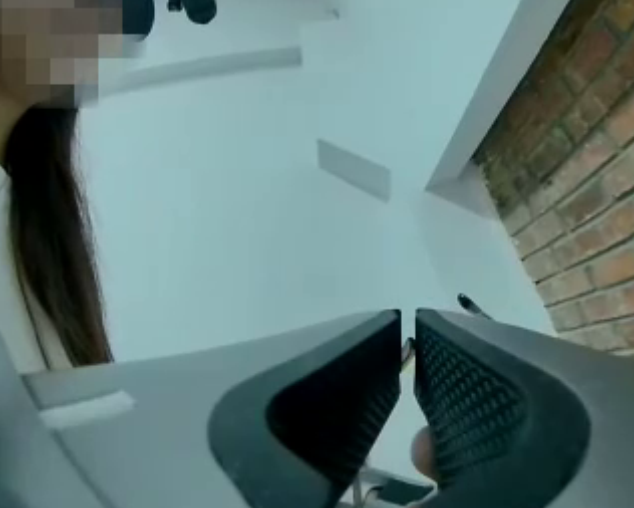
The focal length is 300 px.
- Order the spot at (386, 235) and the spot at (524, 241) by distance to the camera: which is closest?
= spot at (524, 241)
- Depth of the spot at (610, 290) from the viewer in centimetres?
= 36.1
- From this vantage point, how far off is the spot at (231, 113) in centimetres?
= 95.6
